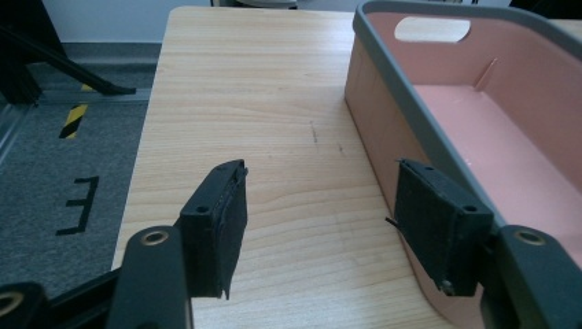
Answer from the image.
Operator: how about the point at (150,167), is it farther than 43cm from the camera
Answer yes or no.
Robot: no
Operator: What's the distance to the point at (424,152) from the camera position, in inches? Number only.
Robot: 6.4
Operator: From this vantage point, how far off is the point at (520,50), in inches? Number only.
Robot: 11.8
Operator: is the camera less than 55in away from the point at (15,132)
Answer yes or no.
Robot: yes
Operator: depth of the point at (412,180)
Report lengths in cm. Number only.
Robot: 9.1
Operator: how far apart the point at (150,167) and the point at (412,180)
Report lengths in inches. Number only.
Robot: 7.9
